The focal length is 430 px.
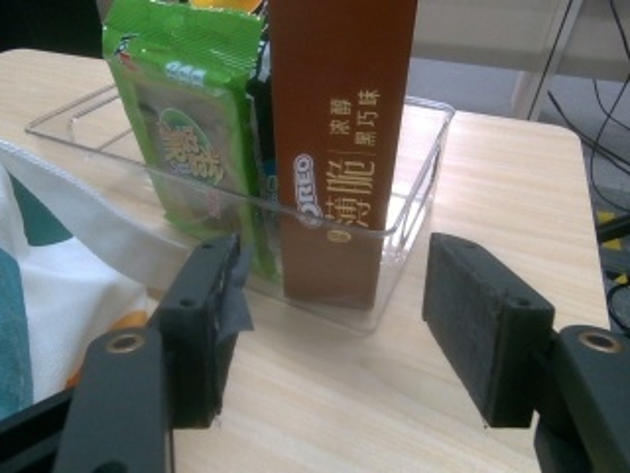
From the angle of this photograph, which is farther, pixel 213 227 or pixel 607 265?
pixel 607 265

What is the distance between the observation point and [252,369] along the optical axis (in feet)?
0.765

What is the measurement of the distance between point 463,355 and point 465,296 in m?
0.012

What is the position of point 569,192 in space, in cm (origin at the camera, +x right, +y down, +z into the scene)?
(21.2, -3.7, 36.4)

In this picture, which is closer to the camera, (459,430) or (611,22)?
(459,430)

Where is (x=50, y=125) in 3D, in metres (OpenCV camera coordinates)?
(-0.188, -0.079, 0.293)

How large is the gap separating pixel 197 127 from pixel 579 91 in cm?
218.1

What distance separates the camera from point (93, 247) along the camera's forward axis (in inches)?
6.50

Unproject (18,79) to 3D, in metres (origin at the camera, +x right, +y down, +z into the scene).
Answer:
(-0.396, -0.209, 0.550)

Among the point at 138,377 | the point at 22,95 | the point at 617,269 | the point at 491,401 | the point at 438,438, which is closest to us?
the point at 138,377

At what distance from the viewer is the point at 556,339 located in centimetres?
7.0

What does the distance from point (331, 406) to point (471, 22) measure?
1534mm

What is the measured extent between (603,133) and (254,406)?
2.074 meters

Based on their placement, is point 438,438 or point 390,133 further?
point 438,438

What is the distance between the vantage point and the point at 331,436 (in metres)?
0.207

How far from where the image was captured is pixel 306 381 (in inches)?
8.99

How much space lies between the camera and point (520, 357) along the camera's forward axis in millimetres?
73

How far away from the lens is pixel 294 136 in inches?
7.43

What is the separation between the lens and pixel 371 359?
0.239 m

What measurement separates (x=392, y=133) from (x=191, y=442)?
0.171 metres

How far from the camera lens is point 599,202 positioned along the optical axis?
146.3cm

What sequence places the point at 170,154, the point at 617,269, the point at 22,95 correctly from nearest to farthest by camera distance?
the point at 170,154
the point at 22,95
the point at 617,269

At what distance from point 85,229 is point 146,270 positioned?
31 mm
